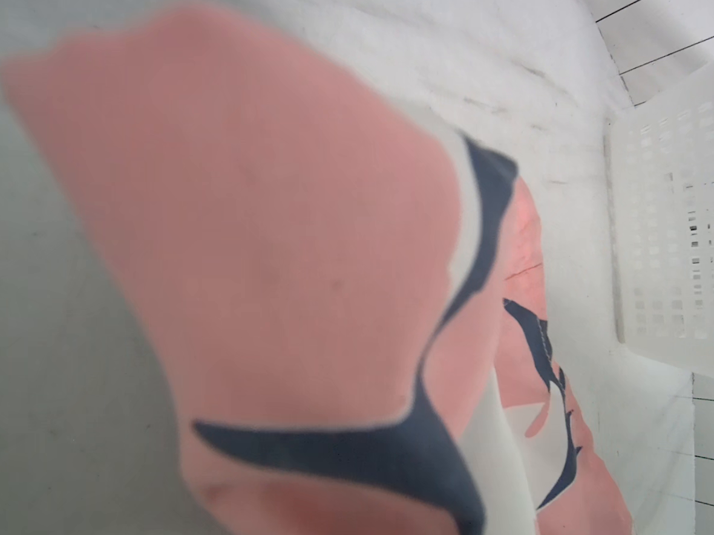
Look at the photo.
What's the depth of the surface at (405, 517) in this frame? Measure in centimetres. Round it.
It's about 8 centimeters away.
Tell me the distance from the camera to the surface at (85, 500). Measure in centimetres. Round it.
The depth is 9 centimeters.
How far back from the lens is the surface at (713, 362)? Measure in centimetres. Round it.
The camera is 30 centimeters from the surface at (713, 362).
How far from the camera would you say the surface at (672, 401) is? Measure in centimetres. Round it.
52 centimeters or so.
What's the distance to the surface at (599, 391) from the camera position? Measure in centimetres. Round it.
It's roughly 34 centimeters from the lens.
